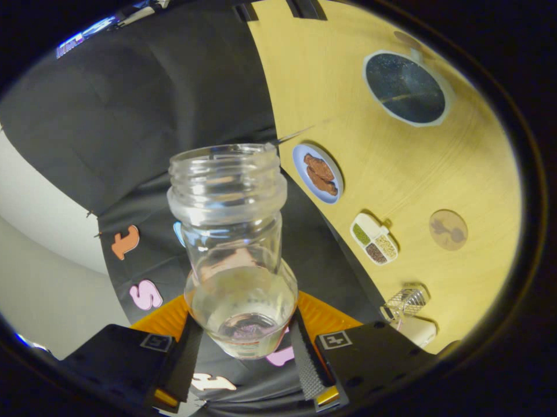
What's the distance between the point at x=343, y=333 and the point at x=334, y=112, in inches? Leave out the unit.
14.6

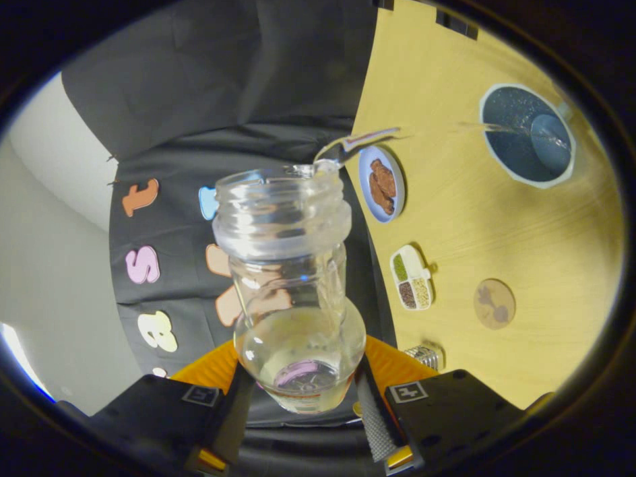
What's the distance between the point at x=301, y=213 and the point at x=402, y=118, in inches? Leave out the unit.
15.7

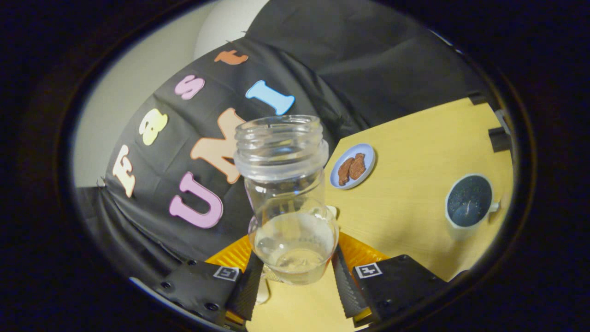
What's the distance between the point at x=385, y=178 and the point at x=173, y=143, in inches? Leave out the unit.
37.5

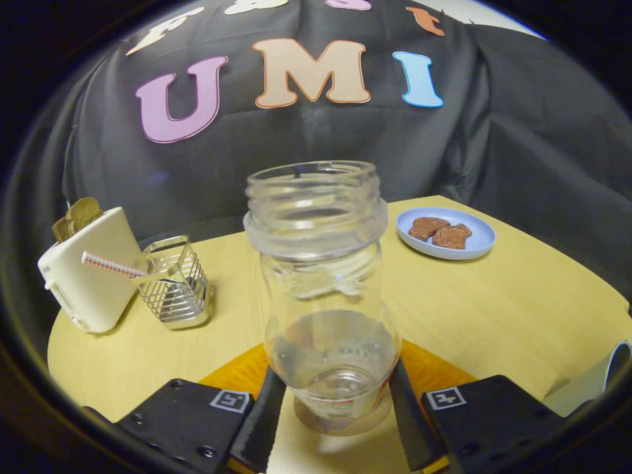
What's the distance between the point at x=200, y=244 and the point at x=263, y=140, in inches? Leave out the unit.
12.8

